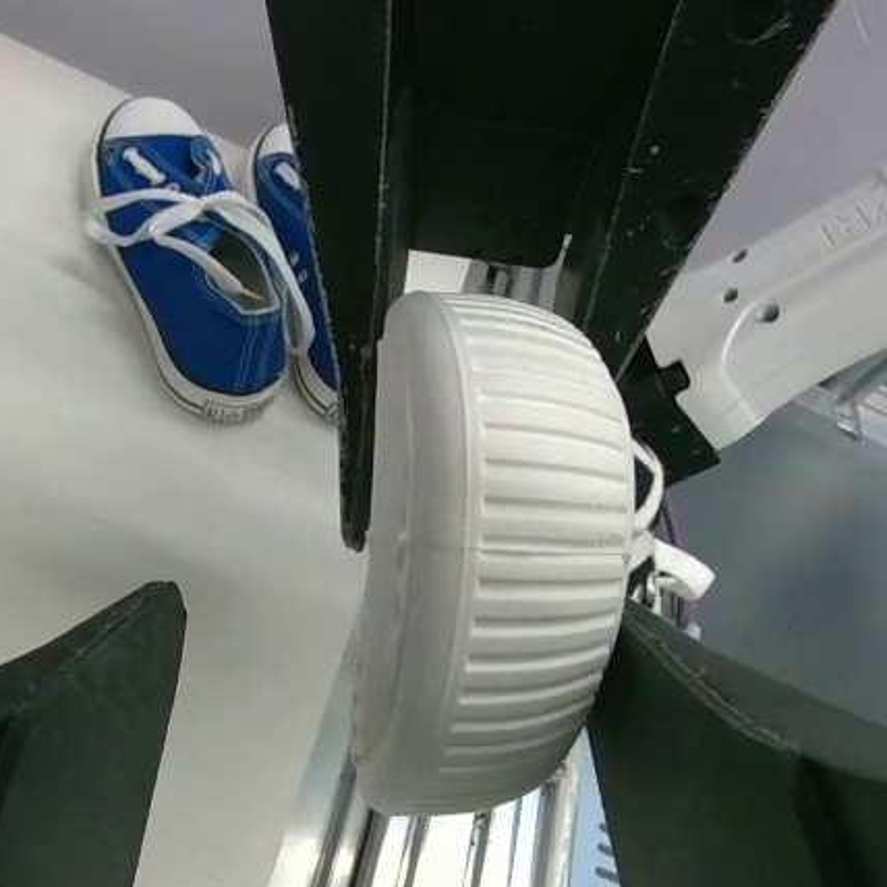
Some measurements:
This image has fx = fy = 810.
Determine whether the blue sneaker seen at (197, 253) is narrower than 10 cm.
A: No
B: Yes
Answer: B
For this image, determine the depth of the blue sneaker seen at (197, 253).
A: 41.4 cm
B: 19.7 cm
C: 87.1 cm
D: 9.3 cm
Answer: A
